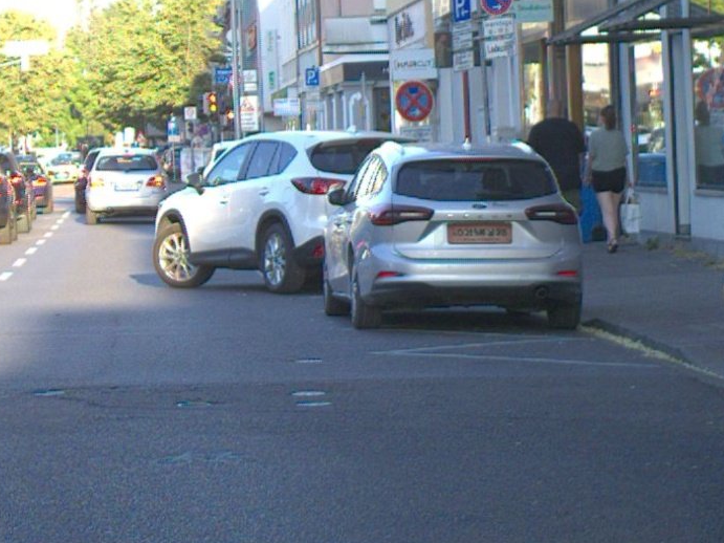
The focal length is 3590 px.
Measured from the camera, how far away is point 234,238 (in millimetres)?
38384

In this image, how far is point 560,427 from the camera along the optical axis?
18.6 m

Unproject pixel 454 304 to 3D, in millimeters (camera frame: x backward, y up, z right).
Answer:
(-28016, -251, 710)

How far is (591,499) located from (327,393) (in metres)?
6.31

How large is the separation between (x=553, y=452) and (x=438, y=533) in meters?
3.27

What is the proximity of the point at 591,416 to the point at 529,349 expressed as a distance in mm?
6151

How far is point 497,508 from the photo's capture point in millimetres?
14513

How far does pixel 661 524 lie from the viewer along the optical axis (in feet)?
46.1

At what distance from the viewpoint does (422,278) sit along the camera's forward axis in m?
27.4

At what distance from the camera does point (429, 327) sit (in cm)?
2879

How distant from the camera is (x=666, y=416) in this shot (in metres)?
19.1

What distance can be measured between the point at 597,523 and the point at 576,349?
1135 centimetres

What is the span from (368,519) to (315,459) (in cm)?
250

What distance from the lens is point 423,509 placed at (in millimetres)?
14518

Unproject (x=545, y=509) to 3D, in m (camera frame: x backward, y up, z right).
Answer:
(-14.50, -0.95, 0.74)

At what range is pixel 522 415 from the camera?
1926 cm

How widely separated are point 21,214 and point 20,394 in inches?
1565

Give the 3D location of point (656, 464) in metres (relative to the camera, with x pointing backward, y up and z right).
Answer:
(-16.32, -0.86, 1.32)
